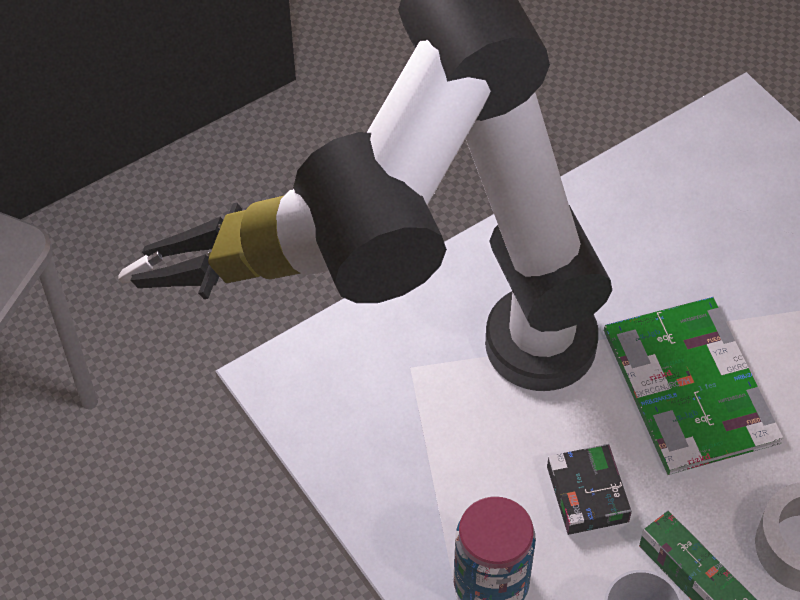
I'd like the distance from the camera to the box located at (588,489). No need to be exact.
Roughly 1.8 m.

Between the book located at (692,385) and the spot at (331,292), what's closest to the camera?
The book located at (692,385), by the look of it.

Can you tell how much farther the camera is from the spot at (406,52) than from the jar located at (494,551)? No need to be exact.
The spot at (406,52) is 1.6 m farther back.

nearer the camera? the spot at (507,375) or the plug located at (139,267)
It's the plug located at (139,267).

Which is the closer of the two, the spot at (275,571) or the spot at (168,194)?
The spot at (275,571) is nearer the lens.

